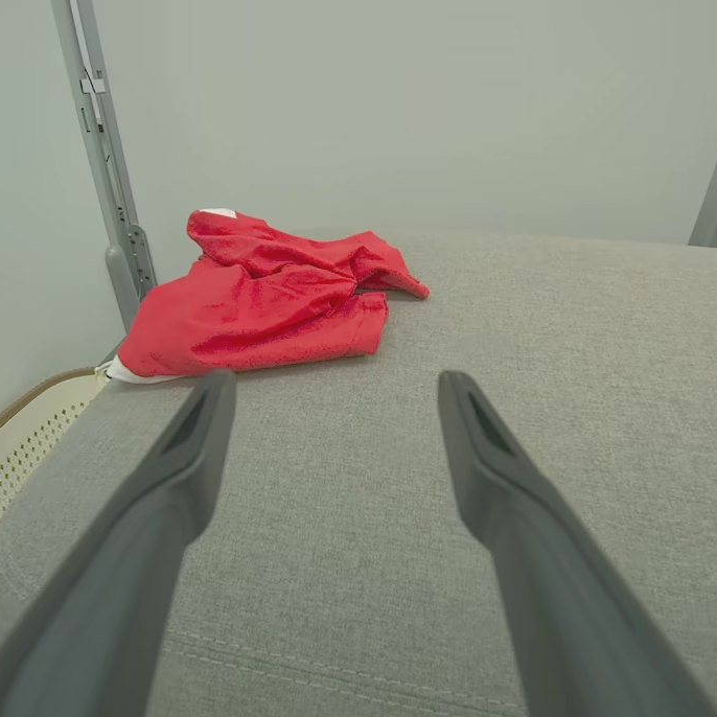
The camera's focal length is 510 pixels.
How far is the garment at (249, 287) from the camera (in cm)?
39.2
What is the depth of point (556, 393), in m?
0.313
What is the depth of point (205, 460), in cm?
8.3
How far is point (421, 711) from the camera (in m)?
0.210
